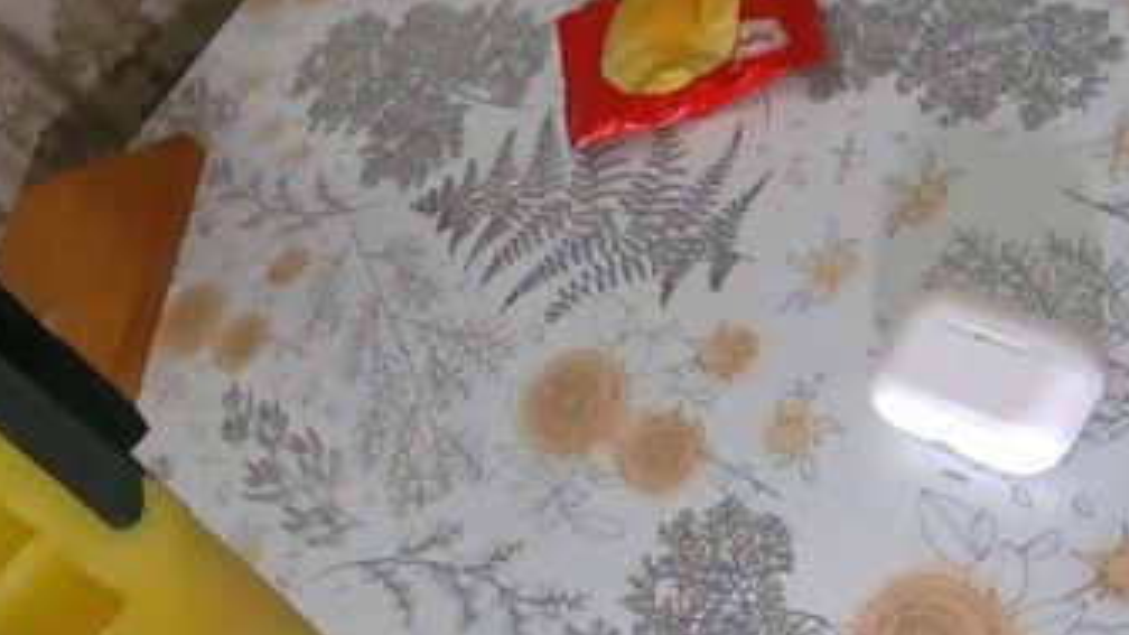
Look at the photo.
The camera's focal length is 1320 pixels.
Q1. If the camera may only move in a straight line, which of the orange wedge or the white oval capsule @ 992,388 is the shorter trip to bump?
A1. the white oval capsule

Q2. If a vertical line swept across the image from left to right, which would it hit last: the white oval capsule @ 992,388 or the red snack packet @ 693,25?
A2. the white oval capsule

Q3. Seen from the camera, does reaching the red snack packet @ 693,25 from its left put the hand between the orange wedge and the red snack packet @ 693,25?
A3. yes

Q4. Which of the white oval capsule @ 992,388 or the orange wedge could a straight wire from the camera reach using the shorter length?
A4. the white oval capsule

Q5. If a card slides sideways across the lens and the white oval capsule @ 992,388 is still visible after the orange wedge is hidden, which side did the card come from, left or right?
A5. left

